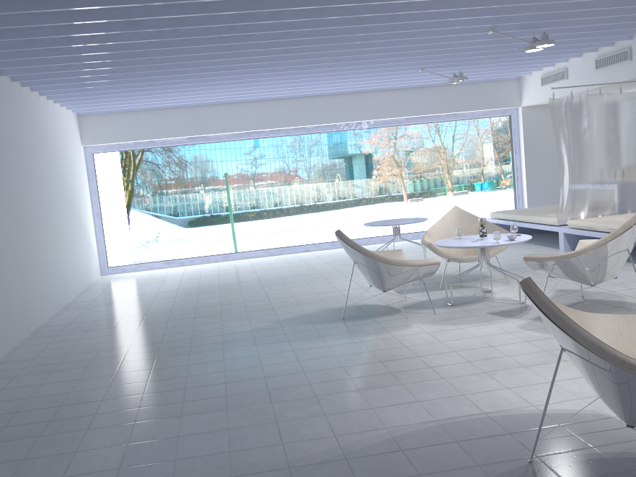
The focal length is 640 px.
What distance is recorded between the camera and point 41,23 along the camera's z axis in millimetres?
4415

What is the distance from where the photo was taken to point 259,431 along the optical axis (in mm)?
3155

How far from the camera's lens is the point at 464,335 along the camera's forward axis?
15.0 ft

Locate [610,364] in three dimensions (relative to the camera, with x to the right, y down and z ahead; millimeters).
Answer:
(989, 429, 2187)

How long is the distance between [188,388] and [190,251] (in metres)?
7.92

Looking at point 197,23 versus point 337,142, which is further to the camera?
point 337,142

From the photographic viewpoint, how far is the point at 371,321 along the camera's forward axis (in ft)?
17.2

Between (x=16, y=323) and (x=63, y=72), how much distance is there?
8.41ft

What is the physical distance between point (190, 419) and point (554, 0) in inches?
174

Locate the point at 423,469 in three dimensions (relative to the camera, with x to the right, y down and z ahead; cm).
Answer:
(43, 95, 262)

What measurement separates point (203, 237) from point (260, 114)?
2.87m

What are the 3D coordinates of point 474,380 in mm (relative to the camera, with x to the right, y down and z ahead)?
(881, 800, 3626)

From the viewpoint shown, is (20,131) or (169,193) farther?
(169,193)

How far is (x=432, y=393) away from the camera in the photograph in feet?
11.4

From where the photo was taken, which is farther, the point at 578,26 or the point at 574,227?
the point at 574,227

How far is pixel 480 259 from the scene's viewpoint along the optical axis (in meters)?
5.58

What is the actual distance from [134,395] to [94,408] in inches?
10.3

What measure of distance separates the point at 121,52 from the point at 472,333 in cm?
396

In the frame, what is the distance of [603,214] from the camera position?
7.95 metres

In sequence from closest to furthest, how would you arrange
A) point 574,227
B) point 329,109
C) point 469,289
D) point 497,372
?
1. point 497,372
2. point 469,289
3. point 574,227
4. point 329,109

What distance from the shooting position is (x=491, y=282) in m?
5.95

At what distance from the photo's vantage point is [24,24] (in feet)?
14.4

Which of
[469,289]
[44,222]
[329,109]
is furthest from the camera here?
[329,109]
